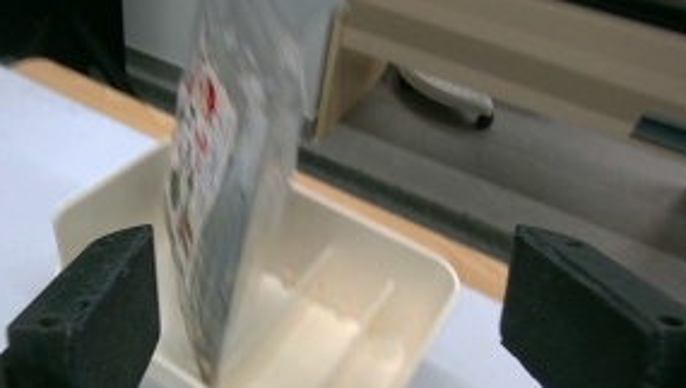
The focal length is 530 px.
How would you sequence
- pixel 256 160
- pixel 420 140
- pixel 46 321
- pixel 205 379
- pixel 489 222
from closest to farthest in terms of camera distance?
pixel 46 321 → pixel 256 160 → pixel 205 379 → pixel 489 222 → pixel 420 140

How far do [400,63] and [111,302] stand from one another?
4.826 ft

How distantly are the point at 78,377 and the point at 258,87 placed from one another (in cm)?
15.5

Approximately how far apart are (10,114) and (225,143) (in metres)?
0.41

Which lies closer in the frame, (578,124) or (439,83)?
(578,124)

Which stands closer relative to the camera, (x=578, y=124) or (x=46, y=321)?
(x=46, y=321)

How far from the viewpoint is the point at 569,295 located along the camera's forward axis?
0.08 metres

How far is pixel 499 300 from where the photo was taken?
47.7cm

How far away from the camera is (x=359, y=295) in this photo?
1.242 feet

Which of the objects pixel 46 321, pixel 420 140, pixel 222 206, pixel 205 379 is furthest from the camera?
pixel 420 140

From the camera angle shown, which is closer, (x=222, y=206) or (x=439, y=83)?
(x=222, y=206)

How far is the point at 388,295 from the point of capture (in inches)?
14.22

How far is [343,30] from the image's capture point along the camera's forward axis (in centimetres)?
149.6

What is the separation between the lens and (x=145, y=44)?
1779 mm

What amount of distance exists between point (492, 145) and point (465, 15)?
619 mm

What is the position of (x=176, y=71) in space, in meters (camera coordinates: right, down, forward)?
(-0.573, -0.421, 1.769)

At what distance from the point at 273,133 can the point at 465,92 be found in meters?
1.78

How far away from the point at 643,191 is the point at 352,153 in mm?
965

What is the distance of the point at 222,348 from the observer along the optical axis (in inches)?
10.84

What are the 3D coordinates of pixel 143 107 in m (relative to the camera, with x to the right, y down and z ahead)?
(-0.238, -0.103, 0.605)

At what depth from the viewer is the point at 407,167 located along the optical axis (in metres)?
1.68

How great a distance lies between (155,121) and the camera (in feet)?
1.92

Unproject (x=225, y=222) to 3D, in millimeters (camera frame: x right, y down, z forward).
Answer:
(-57, 14, 246)
